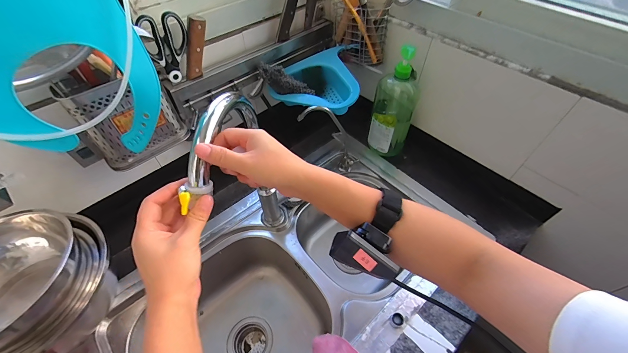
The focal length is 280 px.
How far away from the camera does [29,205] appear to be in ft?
1.700

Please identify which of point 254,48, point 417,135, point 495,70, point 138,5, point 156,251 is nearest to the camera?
point 156,251

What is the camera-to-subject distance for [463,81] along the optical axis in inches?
28.60

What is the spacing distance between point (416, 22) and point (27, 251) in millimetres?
936

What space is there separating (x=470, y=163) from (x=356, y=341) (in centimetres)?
53.4

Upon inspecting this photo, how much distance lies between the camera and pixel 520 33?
1.819ft

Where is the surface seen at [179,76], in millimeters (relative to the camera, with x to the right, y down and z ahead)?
(-277, -206, 567)

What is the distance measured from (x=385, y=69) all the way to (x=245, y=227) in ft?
1.880

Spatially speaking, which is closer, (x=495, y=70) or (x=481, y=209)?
(x=495, y=70)

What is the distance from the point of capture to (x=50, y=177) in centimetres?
53.2

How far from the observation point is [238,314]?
744 millimetres

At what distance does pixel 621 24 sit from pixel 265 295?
929 mm

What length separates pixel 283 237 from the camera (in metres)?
0.727

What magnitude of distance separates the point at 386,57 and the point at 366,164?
301 millimetres

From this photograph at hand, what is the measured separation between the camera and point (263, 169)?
11.65 inches

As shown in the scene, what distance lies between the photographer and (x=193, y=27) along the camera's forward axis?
0.529 m

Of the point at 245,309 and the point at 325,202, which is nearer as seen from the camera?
the point at 325,202

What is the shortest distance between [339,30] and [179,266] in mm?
707

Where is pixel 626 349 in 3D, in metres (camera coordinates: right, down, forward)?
(0.210, 0.116, 0.186)

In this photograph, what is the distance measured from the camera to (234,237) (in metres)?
0.667

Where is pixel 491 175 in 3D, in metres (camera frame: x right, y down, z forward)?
(0.459, -0.003, 0.715)

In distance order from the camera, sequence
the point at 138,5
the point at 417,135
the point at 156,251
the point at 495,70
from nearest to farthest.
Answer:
the point at 156,251 < the point at 138,5 < the point at 495,70 < the point at 417,135

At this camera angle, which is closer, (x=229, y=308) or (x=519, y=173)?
(x=519, y=173)
